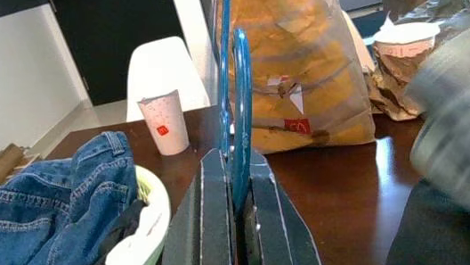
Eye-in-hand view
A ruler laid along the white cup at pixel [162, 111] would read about 111 millimetres.
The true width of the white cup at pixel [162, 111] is 66 millimetres.
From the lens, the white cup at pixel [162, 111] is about 659 millimetres away.
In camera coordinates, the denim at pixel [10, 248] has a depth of 405 millimetres.
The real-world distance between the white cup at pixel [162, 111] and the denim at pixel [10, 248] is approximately 326 millimetres.
